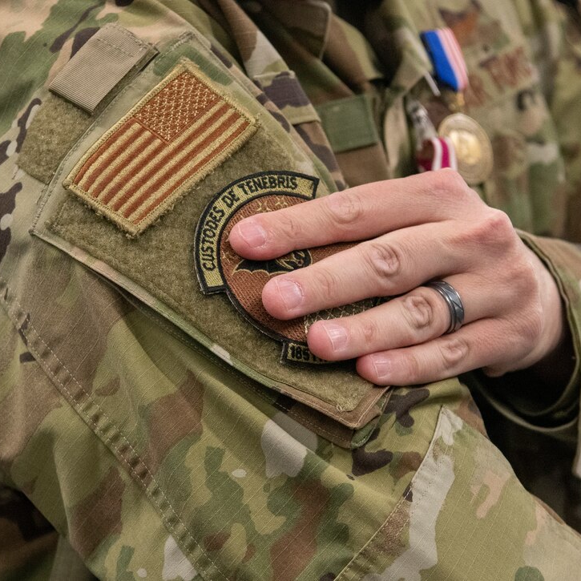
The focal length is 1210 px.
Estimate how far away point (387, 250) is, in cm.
51.5
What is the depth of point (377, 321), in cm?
51.0
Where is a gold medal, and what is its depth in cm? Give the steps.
Location: (469, 147)
Opposite edges: (453, 114), (485, 179)
Size in the image = √((485 − 453)² + (179 − 114)²) = 72 px
Actual size ≈ 4.2 cm
Distance = focal length × actual size ÷ size in the image = 1210 × 4.2 ÷ 72 = 70.6 cm
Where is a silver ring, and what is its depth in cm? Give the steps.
Location: (450, 303)
Opposite edges: (440, 280), (460, 326)
Size in the image = √((460 − 440)² + (326 − 280)²) = 50 px
Actual size ≈ 2.2 cm
Distance = focal length × actual size ÷ size in the image = 1210 × 2.2 ÷ 50 = 53.2 cm
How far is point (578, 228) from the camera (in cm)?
79.1
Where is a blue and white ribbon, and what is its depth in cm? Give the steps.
Location: (446, 58)
Opposite edges: (433, 30), (461, 90)
Size in the image = √((461 − 433)² + (90 − 30)²) = 66 px
Actual size ≈ 3.8 cm
Distance = focal length × actual size ÷ size in the image = 1210 × 3.8 ÷ 66 = 69.7 cm
